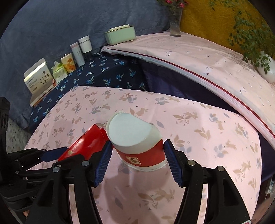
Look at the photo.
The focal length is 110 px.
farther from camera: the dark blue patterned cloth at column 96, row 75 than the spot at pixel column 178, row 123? yes
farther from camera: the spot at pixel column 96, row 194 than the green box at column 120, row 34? no
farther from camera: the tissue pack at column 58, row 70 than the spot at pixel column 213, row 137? yes
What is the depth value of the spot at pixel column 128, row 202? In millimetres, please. 117 millimetres
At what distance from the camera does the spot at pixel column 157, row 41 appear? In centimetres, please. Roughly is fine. 51 centimetres
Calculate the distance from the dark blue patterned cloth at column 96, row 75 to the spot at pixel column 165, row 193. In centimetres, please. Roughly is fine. 51 centimetres
